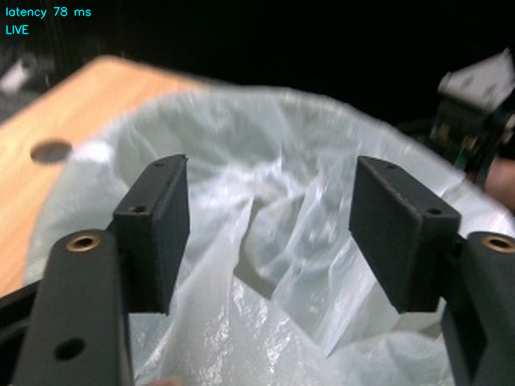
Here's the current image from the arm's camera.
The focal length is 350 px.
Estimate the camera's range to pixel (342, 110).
0.227 m

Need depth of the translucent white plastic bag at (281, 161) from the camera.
0.212 m

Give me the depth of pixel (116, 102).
0.525 m

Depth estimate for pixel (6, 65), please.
1.577 m

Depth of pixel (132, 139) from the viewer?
0.184 m

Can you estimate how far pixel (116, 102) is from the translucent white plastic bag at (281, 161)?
0.405 m

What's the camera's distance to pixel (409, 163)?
0.210 m

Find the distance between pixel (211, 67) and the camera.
1.328 m

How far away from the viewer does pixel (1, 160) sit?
0.408 m

